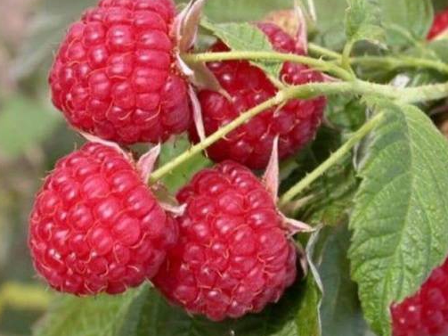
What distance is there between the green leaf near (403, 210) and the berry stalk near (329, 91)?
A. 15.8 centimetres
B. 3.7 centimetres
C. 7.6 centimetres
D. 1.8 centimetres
D.
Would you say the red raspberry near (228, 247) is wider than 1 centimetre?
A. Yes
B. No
A.
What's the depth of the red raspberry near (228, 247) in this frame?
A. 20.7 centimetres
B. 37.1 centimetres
A.
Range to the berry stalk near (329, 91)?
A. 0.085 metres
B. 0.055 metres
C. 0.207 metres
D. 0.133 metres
C.
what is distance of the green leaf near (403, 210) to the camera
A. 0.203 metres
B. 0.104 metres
A.
